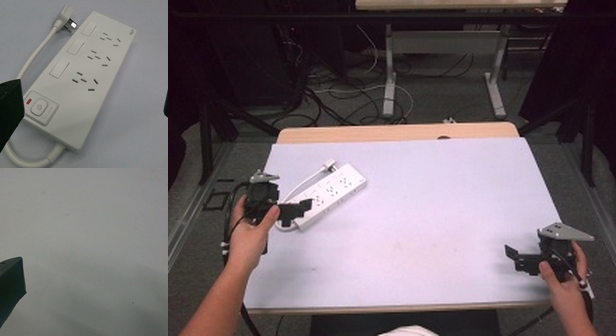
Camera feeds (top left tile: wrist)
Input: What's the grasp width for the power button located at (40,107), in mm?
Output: 13
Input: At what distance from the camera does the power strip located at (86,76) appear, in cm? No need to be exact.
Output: 20
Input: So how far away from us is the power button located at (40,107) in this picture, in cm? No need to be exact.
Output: 17
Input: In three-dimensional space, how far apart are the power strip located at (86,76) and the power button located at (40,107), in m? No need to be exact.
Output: 0.07
